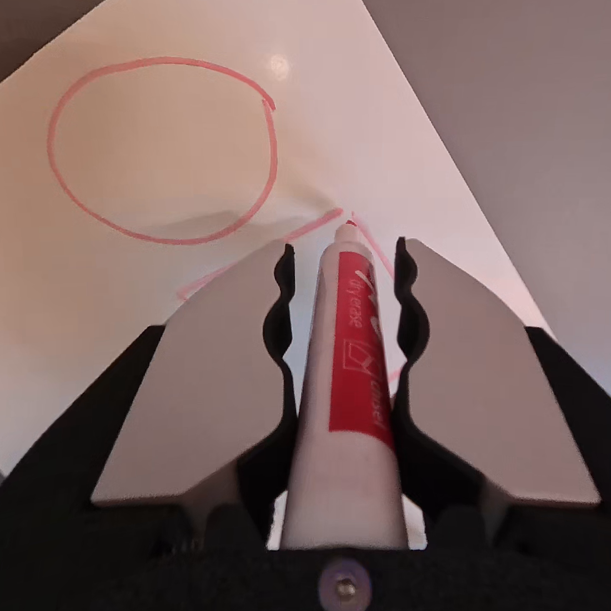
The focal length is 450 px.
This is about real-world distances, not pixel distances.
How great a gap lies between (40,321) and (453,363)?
0.175 metres

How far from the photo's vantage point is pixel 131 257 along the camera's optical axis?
183 mm

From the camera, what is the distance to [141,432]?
7.6 centimetres

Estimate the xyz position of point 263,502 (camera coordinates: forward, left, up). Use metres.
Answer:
(0.077, 0.006, -0.032)

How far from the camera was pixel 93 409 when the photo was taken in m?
0.081

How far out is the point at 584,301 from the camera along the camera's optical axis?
0.166 metres

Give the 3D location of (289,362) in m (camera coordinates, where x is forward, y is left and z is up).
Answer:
(0.186, 0.005, -0.022)

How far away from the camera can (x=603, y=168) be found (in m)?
0.152

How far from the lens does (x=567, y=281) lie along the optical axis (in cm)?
16.5

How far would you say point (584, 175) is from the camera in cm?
15.4

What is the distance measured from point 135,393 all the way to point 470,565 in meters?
0.059

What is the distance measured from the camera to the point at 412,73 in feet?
0.499

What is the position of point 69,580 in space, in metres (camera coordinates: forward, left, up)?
(0.059, 0.028, -0.033)

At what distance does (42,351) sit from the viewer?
199 millimetres
